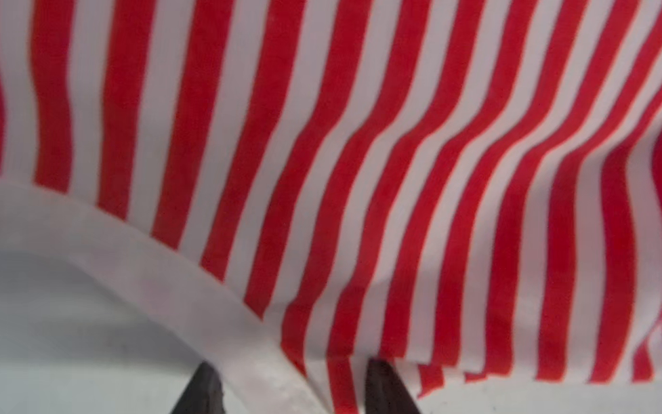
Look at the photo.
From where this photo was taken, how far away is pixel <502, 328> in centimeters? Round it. approx. 12 cm
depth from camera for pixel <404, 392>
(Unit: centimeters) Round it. approx. 9 cm
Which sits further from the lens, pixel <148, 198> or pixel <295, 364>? pixel <295, 364>
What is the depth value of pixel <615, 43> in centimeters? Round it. approx. 9 cm
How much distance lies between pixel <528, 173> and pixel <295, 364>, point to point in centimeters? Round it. approx. 6 cm
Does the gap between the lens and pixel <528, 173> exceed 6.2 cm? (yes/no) yes
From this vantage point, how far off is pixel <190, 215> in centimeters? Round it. approx. 8 cm
